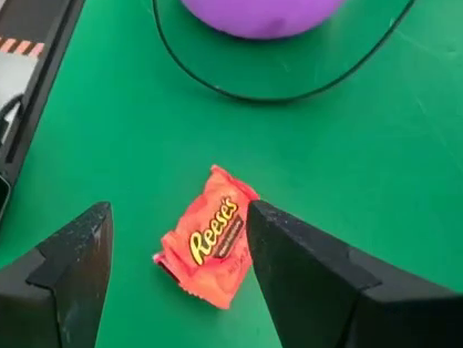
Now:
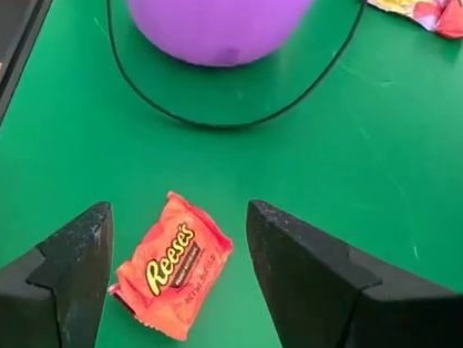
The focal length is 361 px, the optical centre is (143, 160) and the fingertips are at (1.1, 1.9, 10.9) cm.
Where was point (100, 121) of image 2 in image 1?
[142, 95]
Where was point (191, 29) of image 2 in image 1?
out of view
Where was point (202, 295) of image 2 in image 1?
[245, 266]
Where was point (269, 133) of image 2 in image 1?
[318, 107]
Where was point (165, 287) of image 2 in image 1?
[209, 257]
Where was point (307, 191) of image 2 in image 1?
[356, 166]
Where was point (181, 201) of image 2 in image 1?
[224, 174]
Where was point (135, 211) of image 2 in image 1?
[177, 184]
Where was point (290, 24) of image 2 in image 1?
out of view
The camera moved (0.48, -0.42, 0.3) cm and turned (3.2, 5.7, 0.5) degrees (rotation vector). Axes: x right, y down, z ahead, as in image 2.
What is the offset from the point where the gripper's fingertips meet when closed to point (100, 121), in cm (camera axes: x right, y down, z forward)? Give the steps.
Match in image 1: (142, 95)
Lens distortion: small
Corrected for the turn = (142, 95) rotated by (-3.2, -5.7, -0.5) degrees = (106, 116)
Parallax in x = 106 − 100 = 6 px, too small to triangulate
Depth ≈ 27.7 cm
Right of the camera = (x − centre x) × depth ÷ focal length = (100 − 143) × 27.7 ÷ 361 = -3.3 cm
Down from the camera = (y − centre y) × depth ÷ focal length = (121 − 160) × 27.7 ÷ 361 = -3.0 cm
Offset = (right, down, depth) − fingertips = (-3.3, -3.0, 27.7) − (1.1, 1.9, 10.9) = (-4.4, -4.9, 16.8) cm
Between the fingers? no
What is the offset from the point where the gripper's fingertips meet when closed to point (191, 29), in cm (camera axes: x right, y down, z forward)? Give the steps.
Match in image 1: out of view, so can't triangulate
Depth ≈ 25.7 cm
Right of the camera = (x − centre x) × depth ÷ focal length = (191 − 143) × 25.7 ÷ 361 = 3.4 cm
Down from the camera = (y − centre y) × depth ÷ focal length = (29 − 160) × 25.7 ÷ 361 = -9.3 cm
Offset = (right, down, depth) − fingertips = (3.4, -9.3, 25.7) − (1.1, 1.9, 10.9) = (2.3, -11.2, 14.8) cm
Between the fingers? no
